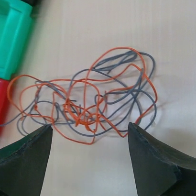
How far is pixel [25, 110] from where the picture was taken (cm)? Just the number. Answer: 30.3
Compare the depth of pixel [181, 60] and pixel [51, 117]; which is closer to the camera? Answer: pixel [181, 60]
Which has the larger depth value, pixel [43, 191] or pixel [143, 70]? Answer: pixel [43, 191]
Please report the distance between the lens and pixel [123, 109]. I need it in cm. Just the number. Answer: 21.6
How far is pixel [25, 110] to pixel [51, 117] (cm)? Just the number. Answer: 6.1
Compute the depth of pixel [111, 28] in camera coordinates. I need it in cm. Just the number. Answer: 23.9
